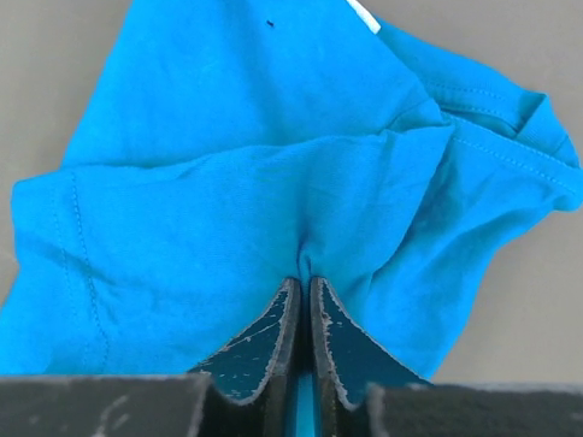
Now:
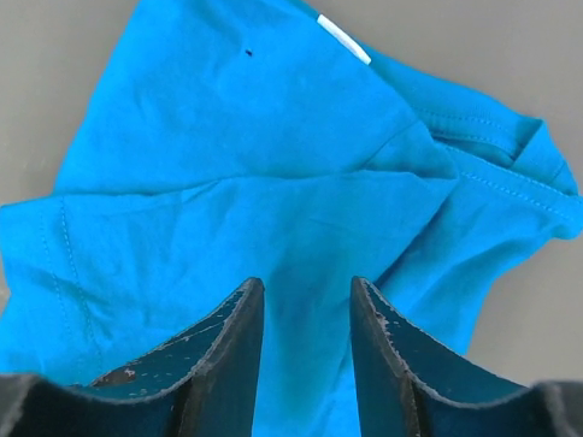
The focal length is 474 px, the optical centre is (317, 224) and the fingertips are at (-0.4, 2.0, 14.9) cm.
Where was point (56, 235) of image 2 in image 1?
[66, 208]
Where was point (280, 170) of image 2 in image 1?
[293, 138]
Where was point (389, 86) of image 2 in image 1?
[396, 55]
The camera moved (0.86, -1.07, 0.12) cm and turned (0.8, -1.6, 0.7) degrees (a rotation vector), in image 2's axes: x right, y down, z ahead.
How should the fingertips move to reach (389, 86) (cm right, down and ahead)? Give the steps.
In image 1: (396, 55)
Lens distortion: small
Without the rotation = (396, 55) rotated by (-0.8, 1.6, -0.7) degrees = (407, 61)
Parallax in y = 61 − 86 = -25 px
Pixels from centre = 61 − 224 = -163 px
Depth = (focal length × move down − pixels from centre × move ahead) / parallax = (474 × (-1.07) − (-163) × 0.12) / (-25) = (-507.18 − (-19.56)) / (-25) = -487.62 / (-25) = 19.5 cm
Right of the camera = (x − centre x) × depth / focal length = (389 − 317) × 19.5 / 474 = 3.0 cm
Down from the camera = (y − centre y) × depth / focal length = (86 − 224) × 19.5 / 474 = -5.7 cm
Offset = (right, down, depth) − fingertips = (3.0, -5.7, 19.5) − (-0.4, 2.0, 14.9) = (3.4, -7.7, 4.6) cm
Would closing now pinch that exact spot? no
